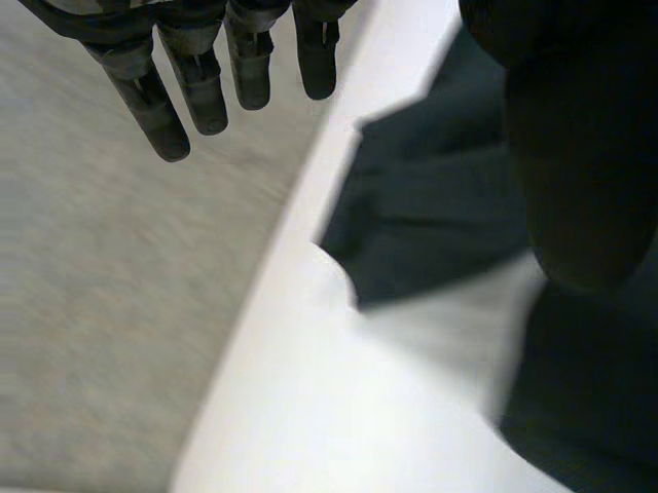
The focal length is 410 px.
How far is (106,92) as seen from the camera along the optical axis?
0.609 m

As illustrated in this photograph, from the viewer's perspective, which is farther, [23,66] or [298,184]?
[298,184]

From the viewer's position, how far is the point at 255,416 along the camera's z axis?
52.9 centimetres

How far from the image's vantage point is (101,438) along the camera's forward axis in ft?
2.077

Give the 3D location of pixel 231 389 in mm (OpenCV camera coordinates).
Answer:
(-153, 219, 628)

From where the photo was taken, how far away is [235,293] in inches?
28.26

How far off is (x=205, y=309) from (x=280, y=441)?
0.308m

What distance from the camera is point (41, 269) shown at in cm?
58.3

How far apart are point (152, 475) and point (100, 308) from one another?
11.74 inches

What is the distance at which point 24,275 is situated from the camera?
0.575m

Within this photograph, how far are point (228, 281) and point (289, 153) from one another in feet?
0.854

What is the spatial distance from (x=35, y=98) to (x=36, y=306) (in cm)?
30.0

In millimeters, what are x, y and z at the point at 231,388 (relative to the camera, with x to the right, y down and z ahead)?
(-153, 218, 629)

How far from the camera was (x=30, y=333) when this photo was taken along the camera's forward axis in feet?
1.909

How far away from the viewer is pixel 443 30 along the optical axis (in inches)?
20.75
